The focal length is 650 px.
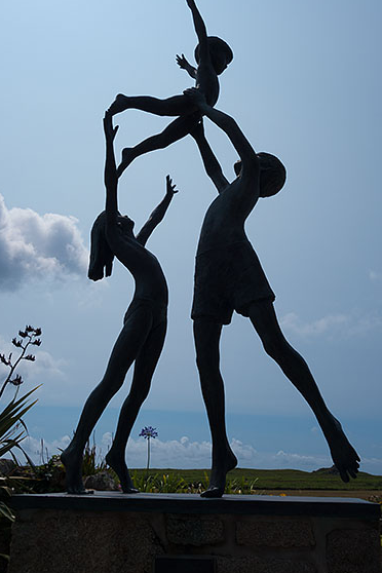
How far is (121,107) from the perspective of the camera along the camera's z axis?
458 centimetres

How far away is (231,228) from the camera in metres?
4.19

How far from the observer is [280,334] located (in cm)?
398

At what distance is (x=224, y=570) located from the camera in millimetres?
3479

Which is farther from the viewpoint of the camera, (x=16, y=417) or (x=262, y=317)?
(x=16, y=417)

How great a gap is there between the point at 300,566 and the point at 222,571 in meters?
0.41

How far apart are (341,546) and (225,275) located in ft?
5.57

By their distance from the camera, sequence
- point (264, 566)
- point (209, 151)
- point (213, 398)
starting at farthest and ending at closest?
1. point (209, 151)
2. point (213, 398)
3. point (264, 566)

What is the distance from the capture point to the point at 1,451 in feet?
17.7

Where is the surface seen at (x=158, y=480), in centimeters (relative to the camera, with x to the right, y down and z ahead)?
(-37, 222, 753)

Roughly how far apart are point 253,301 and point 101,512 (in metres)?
1.51

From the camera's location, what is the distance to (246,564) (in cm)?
348

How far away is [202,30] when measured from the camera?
4.69 meters

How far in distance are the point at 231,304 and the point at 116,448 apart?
1.23 meters

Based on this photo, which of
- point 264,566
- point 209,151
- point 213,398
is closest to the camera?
point 264,566

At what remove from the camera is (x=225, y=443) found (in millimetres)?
4123

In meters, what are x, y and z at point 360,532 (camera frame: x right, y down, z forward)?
(0.91, 1.32, 3.54)

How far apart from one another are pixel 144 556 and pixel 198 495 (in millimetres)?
598

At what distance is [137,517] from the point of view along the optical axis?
11.8ft

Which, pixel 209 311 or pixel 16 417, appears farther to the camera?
pixel 16 417

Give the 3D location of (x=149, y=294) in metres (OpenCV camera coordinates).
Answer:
(-0.28, 0.05, 4.30)

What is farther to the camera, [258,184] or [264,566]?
[258,184]

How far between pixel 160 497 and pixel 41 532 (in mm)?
692
